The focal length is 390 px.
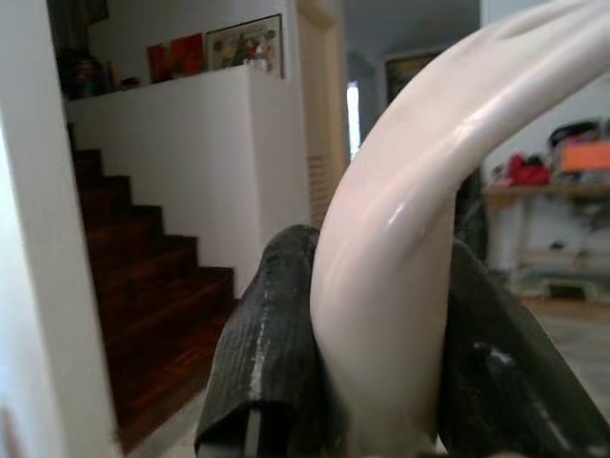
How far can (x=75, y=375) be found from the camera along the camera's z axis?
3.162 ft

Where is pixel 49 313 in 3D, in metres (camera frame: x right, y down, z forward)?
(-0.613, 0.213, 0.907)

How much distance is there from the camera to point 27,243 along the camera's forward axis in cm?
87.3

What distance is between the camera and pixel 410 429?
0.06 meters

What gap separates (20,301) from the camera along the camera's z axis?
912 millimetres

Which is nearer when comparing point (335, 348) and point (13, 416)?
point (335, 348)

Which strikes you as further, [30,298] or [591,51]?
[30,298]

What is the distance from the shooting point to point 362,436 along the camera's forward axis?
0.202ft

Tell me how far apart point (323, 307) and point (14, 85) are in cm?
110.5

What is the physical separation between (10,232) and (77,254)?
14.6cm

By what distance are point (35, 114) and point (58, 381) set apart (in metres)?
0.64

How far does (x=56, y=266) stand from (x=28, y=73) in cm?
45.6

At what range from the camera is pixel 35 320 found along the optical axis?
2.940 feet

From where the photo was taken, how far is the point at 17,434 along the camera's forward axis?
103.3cm

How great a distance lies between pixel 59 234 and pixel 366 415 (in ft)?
3.48

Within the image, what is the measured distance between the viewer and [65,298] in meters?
0.94

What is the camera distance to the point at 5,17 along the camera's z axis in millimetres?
860

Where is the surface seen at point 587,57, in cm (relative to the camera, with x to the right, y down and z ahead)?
(4.7, -2.8, 6.5)

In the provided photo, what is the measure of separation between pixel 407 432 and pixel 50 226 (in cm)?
105.9

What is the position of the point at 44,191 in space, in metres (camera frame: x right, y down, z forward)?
(-0.618, -0.076, 0.899)
